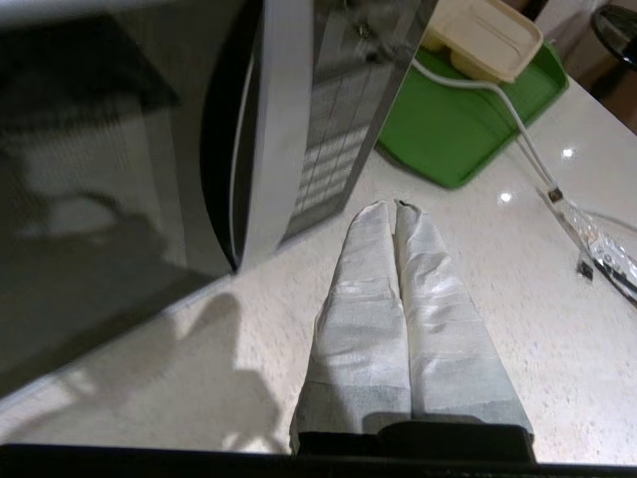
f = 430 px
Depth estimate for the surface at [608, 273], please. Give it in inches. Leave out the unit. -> 18.6
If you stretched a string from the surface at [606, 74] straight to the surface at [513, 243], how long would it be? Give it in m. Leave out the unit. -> 1.409
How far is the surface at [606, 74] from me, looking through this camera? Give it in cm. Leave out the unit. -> 144.9
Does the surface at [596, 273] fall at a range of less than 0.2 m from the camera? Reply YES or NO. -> NO
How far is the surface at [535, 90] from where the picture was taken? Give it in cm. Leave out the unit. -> 60.2
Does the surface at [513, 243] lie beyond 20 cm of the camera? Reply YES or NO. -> YES
